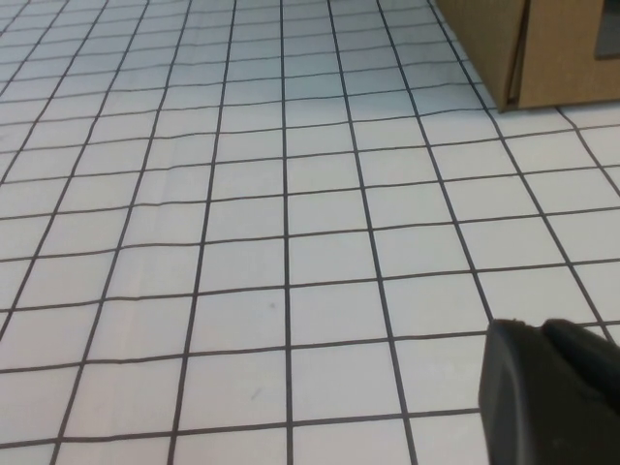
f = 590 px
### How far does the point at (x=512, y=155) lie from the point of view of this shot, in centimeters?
36.6 cm

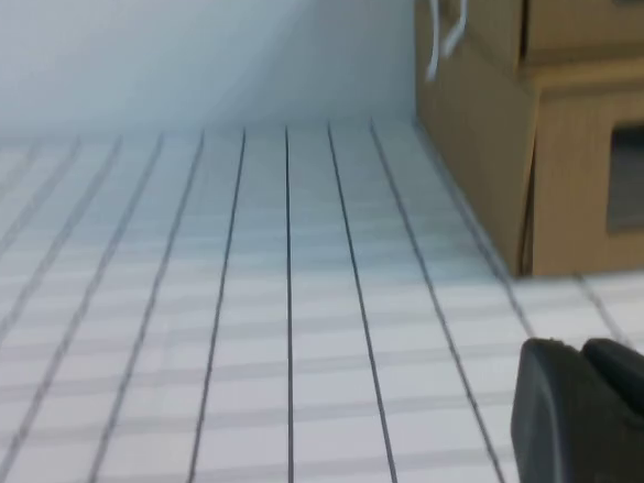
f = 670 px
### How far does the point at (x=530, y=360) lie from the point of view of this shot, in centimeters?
11.1 cm

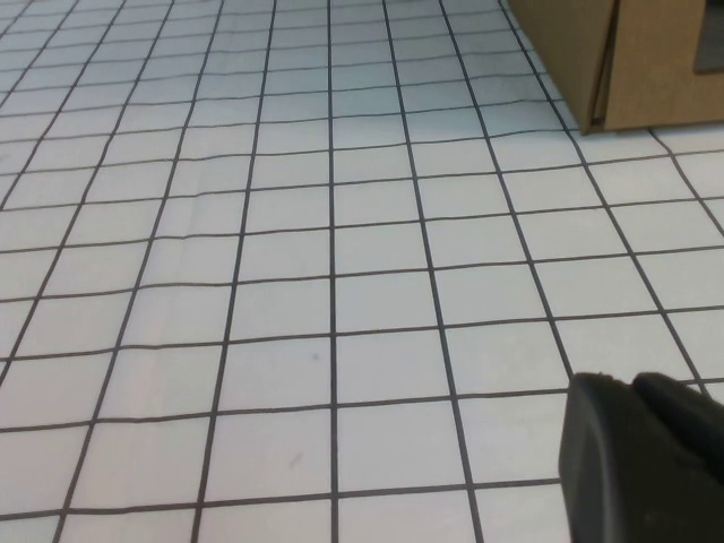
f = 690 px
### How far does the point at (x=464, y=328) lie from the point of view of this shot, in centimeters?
29.9 cm

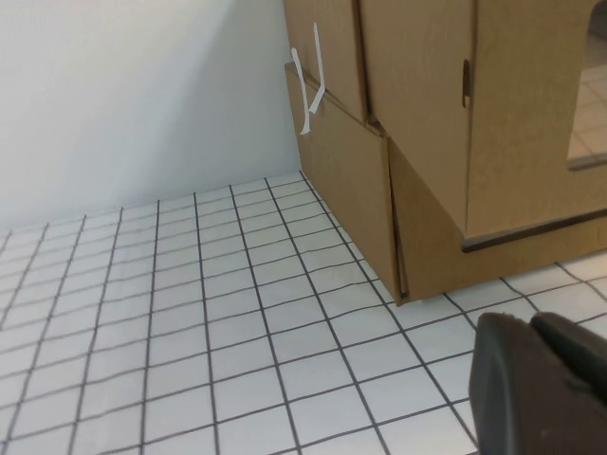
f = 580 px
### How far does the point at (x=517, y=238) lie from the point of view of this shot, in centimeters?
43.1 cm

